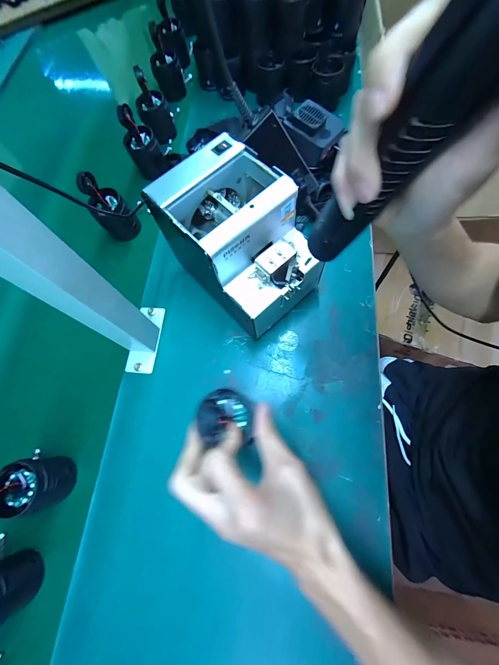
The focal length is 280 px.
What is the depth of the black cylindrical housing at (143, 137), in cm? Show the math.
Edges: (118, 105), (159, 176)
Actual size ≈ 14.2 cm
Size in the image = √((159 − 118)² + (176 − 105)²) = 82 px
Depth = focal length × actual size / size in the image = 280 × 14.2 / 82 = 48.5 cm
